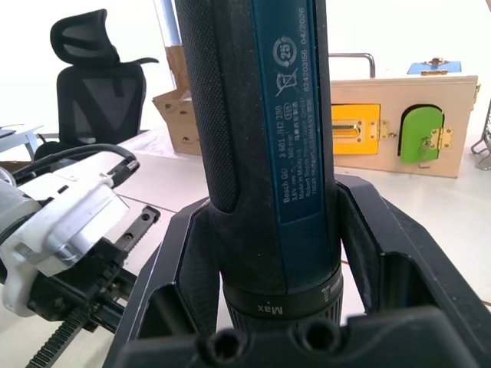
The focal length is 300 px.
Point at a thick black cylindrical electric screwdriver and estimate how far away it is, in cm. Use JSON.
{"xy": [256, 53], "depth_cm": 6.2}
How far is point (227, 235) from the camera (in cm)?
8.0
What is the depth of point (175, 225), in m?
0.082
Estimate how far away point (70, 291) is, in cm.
15.7
